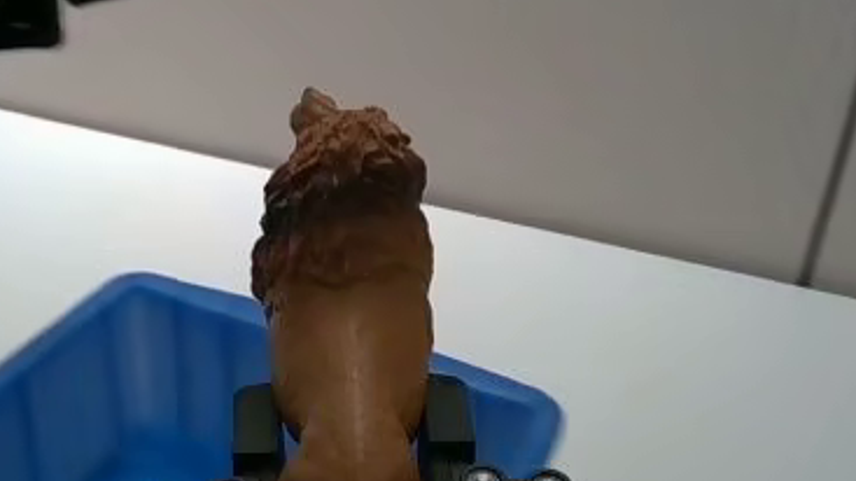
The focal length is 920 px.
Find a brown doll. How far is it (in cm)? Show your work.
Pixel: (348, 297)
Edge pixels: (271, 344), (432, 344)
Span in the image = 432 - 271 = 161 px
Real span: about 2.9 cm
Distance = focal length * real span / span in the image = 920 * 2.9 / 161 = 16.6 cm
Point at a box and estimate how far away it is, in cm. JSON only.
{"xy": [26, 393], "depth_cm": 31.5}
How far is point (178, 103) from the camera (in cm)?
64.9
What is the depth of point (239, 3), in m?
0.595
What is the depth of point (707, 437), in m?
0.392
